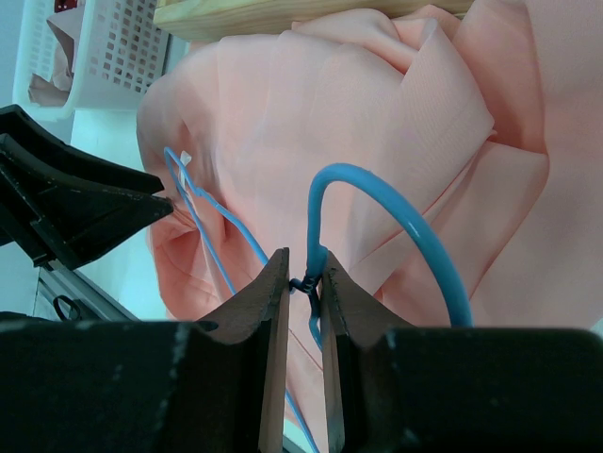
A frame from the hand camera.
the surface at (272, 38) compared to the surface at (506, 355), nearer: The surface at (506, 355).
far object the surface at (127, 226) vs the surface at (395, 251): The surface at (127, 226).
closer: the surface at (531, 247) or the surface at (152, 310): The surface at (531, 247).
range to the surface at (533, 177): 0.174 meters.
